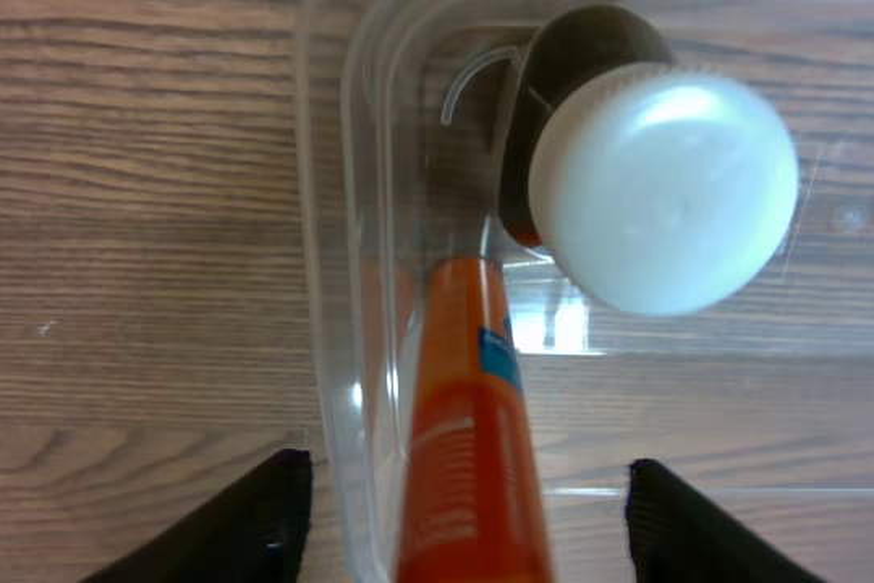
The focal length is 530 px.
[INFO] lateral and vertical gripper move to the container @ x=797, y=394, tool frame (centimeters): right 13.7, down 6.0
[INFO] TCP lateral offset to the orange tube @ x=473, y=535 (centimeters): right 0.2
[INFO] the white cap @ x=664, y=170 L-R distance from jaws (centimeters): right 2.2
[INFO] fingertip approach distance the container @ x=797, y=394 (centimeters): 10.4
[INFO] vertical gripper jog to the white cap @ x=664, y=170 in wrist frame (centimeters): up 5.9
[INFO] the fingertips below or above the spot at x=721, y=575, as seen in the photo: above
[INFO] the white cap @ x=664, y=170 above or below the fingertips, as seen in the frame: above
